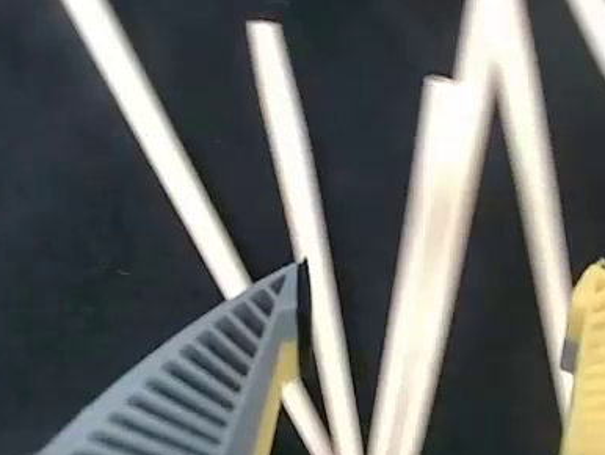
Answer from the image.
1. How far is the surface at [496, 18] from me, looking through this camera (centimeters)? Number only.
13.9
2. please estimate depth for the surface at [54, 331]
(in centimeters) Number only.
18.3
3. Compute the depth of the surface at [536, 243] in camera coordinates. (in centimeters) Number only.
16.4
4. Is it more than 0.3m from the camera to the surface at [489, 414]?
no
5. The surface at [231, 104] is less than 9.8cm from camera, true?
no
